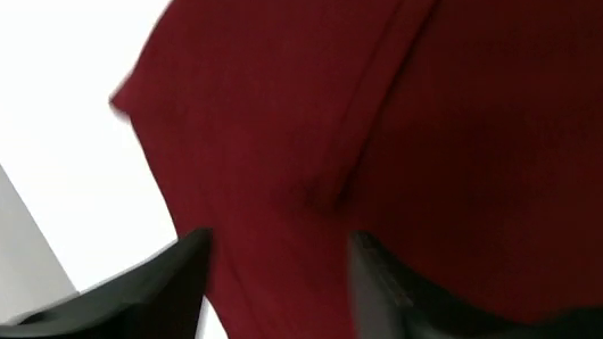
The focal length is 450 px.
**Question:** In gripper-forward terms, how far away is the red t-shirt seen at (486, 116) from the tips?
**Answer:** 0.9 in

**Question:** Which way to the red t-shirt seen at (486, 116) from the tool tip, left or right?
**Answer:** Right

